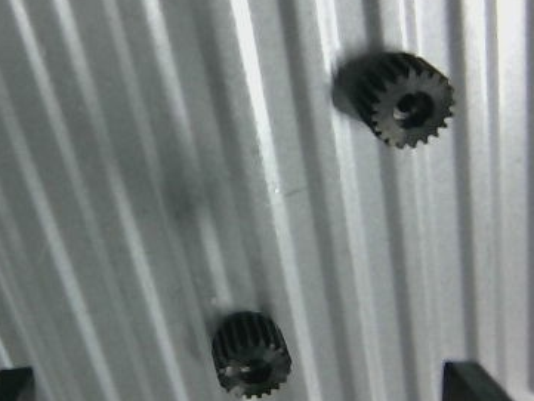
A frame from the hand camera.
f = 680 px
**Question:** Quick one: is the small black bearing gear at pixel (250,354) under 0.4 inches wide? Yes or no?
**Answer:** no

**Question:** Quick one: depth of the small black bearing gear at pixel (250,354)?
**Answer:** About 18.9 centimetres from the camera.

